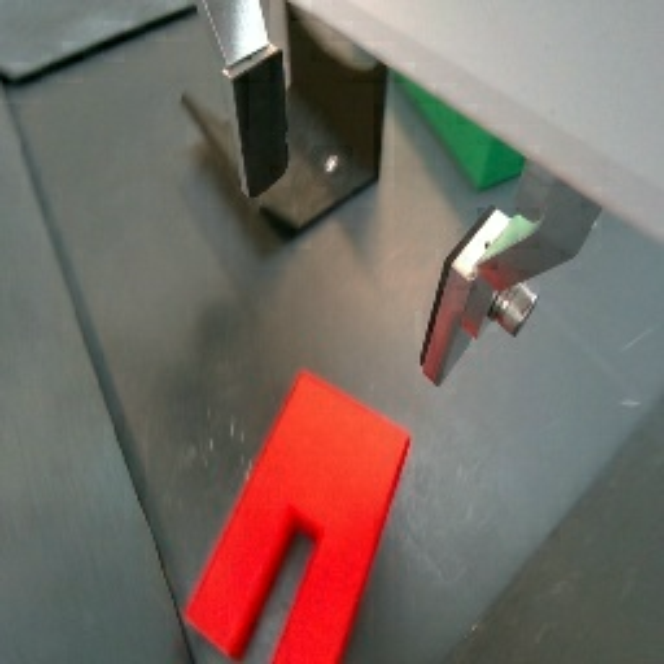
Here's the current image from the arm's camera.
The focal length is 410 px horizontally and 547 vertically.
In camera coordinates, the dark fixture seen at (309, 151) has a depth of 13 in.
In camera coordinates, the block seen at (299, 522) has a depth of 7 in.
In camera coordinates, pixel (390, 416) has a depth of 9 in.
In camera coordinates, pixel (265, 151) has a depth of 7 in.
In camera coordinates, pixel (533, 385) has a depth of 9 in.
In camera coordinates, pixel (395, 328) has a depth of 10 in.
